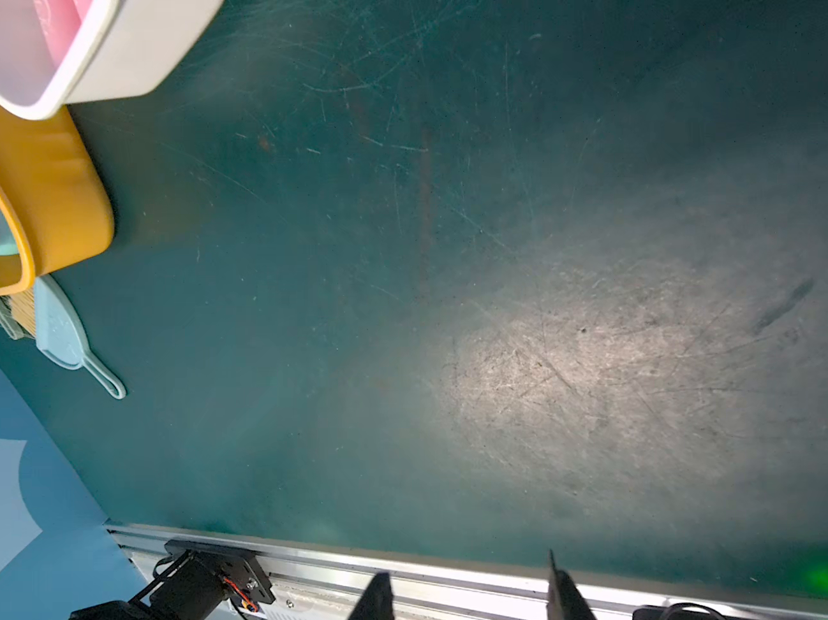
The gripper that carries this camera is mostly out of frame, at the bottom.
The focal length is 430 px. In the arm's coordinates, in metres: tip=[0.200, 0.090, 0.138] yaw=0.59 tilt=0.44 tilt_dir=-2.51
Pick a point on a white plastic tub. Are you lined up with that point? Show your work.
White plastic tub: pixel (135, 38)
Going straight down, the gripper lands at: (585, 353)
Gap right in the image ≈ -0.203 m
Gap up in the image ≈ 0.120 m
Image right, in the arm's axes = (cos(yaw), sin(yaw)) = (cos(0.59), sin(0.59)) = (0.831, 0.556)
Image up, in the arm's axes = (-sin(yaw), cos(yaw)) = (-0.556, 0.831)
Move = gap right × image right + gap up × image up = -0.203 × (0.831, 0.556) + 0.120 × (-0.556, 0.831) = (-0.235, -0.013) m
New position = tip + move = (0.200, 0.090) + (-0.235, -0.013) = (-0.035, 0.077) m
Distance to move = √((-0.235)² + (-0.013)²) = 0.235 m
Lined up (within 0.02 m)? 0.235 ≥ 0.02, so no
